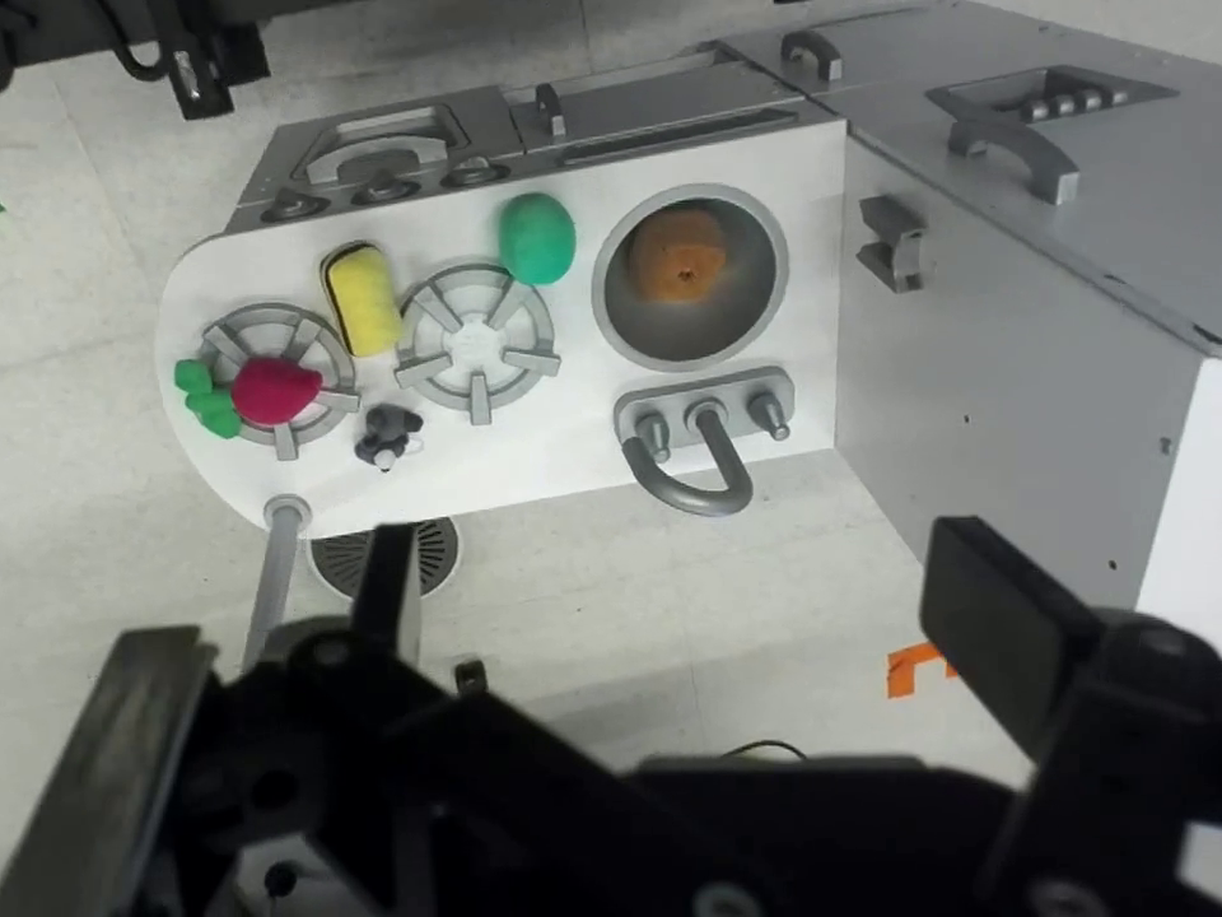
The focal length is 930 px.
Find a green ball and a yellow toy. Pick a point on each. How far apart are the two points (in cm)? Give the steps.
Green ball: at (537, 237), depth ≈ 71.7 cm
Yellow toy: at (364, 302), depth ≈ 71.3 cm
Offset across the image ≈ 14.2 cm
Depth offset = 71.7 - 71.3 = 0.4 cm
Straight-line distance = sqrt(offset across the image^2 + depth offset^2) = sqrt(14.2^2 + 0.4^2) = 14.2 cm
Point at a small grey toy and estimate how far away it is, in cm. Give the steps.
Pixel: (386, 436)
Opposite edges: (372, 464), (400, 407)
Span in the image = sqrt((400 - 372)^2 + (464 - 407)^2) = 64 px
True span ≈ 5.6 cm
Depth = focal length * true span / span in the image = 930 * 5.6 / 64 = 81.4 cm
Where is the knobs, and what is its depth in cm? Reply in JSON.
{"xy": [386, 190], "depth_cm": 76.0}
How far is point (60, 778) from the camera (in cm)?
9.6
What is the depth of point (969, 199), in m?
0.577
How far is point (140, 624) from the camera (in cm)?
154.7
